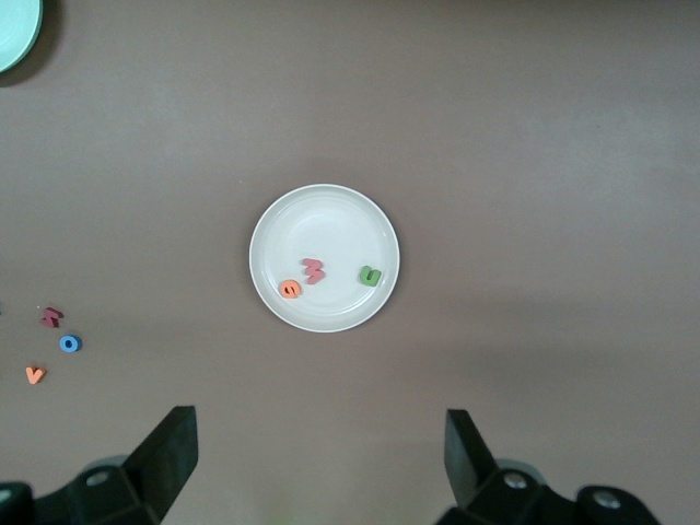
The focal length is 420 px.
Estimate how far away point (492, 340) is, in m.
0.60
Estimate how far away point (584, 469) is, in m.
0.64
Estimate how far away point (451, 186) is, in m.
0.57
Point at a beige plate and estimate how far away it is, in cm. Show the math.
Position in the image: (324, 219)
Edges: (248, 258), (399, 258)
Size in the image = 399 − 248 = 151 px
Actual size ≈ 20.0 cm
Distance from the camera = focal length × actual size / size in the image = 420 × 20.0 / 151 = 55.6 cm
